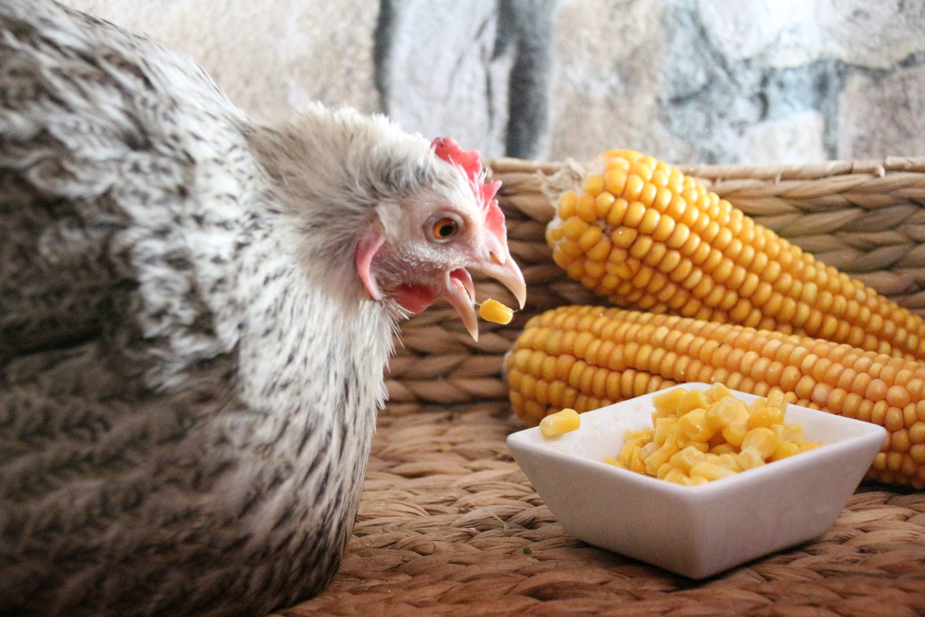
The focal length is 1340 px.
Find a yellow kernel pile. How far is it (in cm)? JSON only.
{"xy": [710, 435], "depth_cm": 40.4}
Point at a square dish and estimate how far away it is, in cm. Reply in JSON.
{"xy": [704, 508], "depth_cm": 37.0}
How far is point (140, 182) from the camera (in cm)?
35.2
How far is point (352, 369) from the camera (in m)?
0.406
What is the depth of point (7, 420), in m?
0.349
